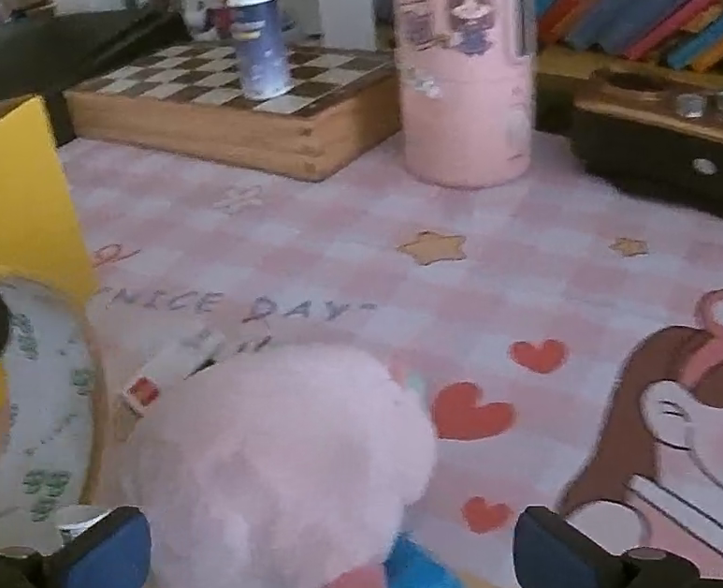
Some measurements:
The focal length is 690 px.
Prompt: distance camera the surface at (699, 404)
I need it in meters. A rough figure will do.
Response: about 0.27 m

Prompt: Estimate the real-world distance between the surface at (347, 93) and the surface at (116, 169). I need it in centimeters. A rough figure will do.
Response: about 19 cm

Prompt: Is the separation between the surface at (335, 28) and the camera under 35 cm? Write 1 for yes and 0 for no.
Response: 0

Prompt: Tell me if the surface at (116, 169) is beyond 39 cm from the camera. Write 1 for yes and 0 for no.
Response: 1

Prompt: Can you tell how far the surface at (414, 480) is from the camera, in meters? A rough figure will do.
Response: about 0.18 m

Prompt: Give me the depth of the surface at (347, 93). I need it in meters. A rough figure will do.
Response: about 0.46 m

